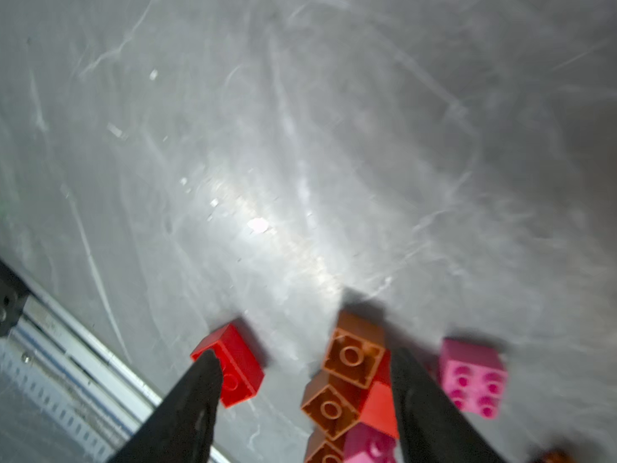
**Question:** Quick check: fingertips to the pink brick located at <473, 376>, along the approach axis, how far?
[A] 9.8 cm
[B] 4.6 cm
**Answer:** [B] 4.6 cm

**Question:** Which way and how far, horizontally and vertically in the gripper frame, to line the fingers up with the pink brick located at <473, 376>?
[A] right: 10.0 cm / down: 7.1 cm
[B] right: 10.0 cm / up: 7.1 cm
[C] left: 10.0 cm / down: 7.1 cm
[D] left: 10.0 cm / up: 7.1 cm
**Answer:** [A] right: 10.0 cm / down: 7.1 cm

